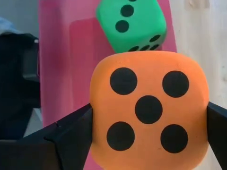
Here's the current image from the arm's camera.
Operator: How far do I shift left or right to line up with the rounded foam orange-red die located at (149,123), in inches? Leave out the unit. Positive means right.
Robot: -0.1
